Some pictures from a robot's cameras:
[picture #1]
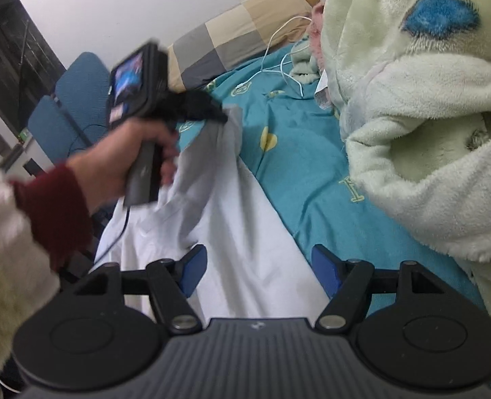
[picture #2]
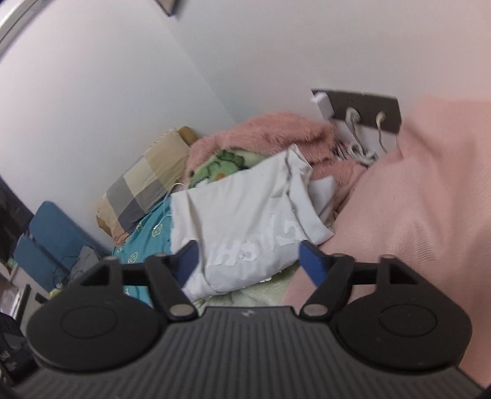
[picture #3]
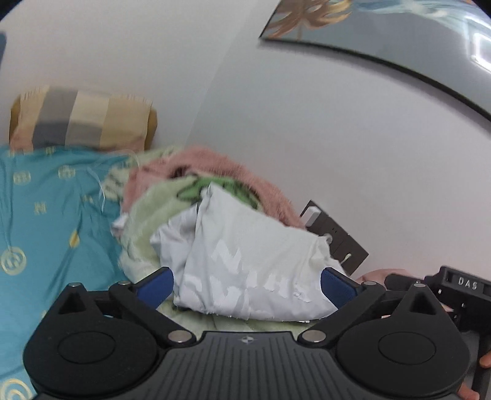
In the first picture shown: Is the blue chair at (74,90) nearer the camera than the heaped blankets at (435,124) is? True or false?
False

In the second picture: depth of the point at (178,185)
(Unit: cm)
115.2 cm

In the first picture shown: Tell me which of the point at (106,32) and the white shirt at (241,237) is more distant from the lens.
The point at (106,32)

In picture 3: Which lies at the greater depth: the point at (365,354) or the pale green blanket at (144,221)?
The pale green blanket at (144,221)

